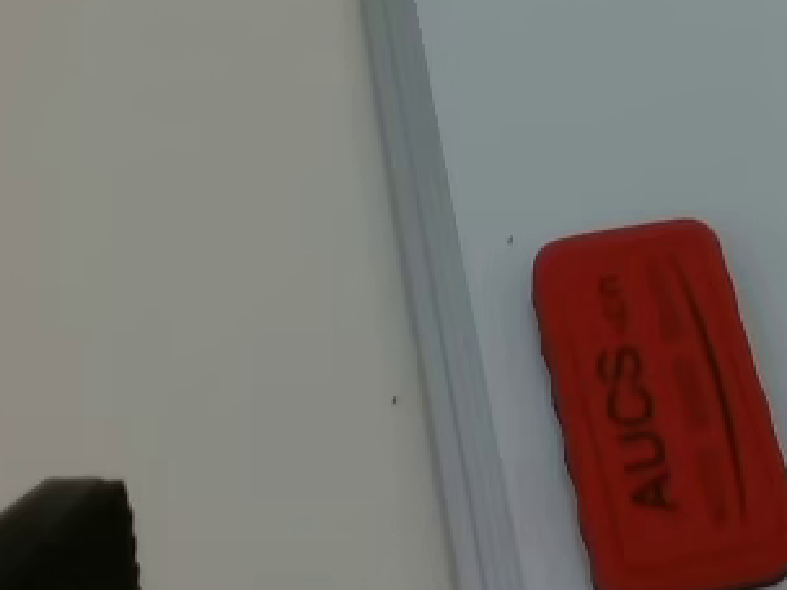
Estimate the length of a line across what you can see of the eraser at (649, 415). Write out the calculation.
Real span ≈ 5.7 cm
Edge pixels: (562, 435), (762, 390)
Span in the image = √((762 − 562)² + (435 − 390)²) = 205 px
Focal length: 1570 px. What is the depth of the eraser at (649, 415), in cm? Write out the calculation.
Distance = focal length × real span / span in the image = 1570 × 5.7 / 205 = 43.7 cm
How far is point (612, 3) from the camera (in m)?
0.536
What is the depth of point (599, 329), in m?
0.448
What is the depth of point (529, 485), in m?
0.442
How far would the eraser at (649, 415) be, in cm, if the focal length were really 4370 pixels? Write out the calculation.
Distance = focal length × real span / span in the image = 4370 × 5.7 / 205 = 121.5 cm
